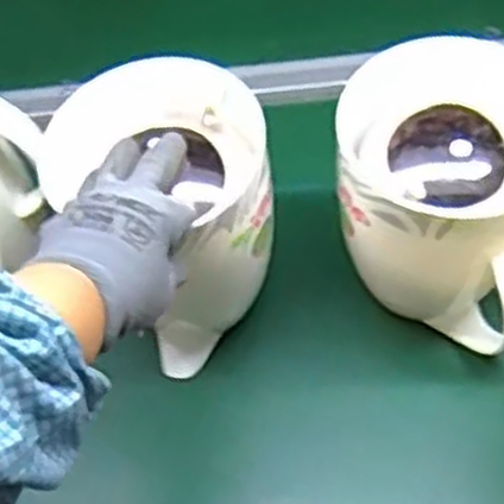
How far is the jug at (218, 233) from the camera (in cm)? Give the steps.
Edges: (171, 56), (173, 380)
Physical span ~ 24.1 cm
Span in pixels = sqrt((173 - 171)**2 + (380 - 56)**2) = 324 px
Focal length ~ 940 px
Depth = focal length * physical span / span in pixels = 940 * 24.1 / 324 = 69.9 cm
